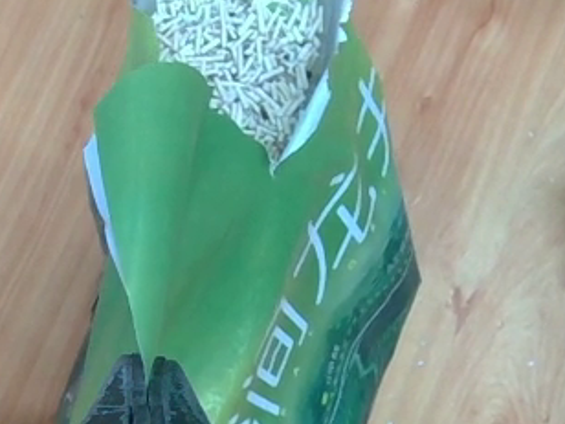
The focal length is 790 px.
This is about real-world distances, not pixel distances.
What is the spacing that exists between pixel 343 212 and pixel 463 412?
0.701 ft

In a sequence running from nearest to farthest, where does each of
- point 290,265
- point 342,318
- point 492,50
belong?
1. point 290,265
2. point 342,318
3. point 492,50

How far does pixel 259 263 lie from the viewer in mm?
197

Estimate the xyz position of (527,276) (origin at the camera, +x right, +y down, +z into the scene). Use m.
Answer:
(0.123, 0.034, 0.430)

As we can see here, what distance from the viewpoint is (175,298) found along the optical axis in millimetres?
151

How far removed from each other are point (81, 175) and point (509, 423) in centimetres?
26.8

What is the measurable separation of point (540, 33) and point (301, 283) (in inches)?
11.59

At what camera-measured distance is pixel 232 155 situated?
18.3cm

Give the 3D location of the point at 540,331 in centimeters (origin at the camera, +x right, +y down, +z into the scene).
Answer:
(12.8, 6.2, 42.3)

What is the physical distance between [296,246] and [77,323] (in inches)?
10.00

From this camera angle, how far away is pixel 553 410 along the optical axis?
16.24 inches

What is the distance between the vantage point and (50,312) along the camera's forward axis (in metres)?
0.437

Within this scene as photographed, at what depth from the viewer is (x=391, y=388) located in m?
0.418

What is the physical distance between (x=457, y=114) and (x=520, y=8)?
69mm

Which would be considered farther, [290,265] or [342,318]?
[342,318]

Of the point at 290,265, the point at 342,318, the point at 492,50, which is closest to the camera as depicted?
the point at 290,265

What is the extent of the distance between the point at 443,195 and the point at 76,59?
227 millimetres

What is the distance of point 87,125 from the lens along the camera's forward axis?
46.5 centimetres

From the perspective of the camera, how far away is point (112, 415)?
107 millimetres

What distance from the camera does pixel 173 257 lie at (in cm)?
14.7

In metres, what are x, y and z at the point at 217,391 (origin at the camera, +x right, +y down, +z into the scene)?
(-0.016, 0.043, 0.187)
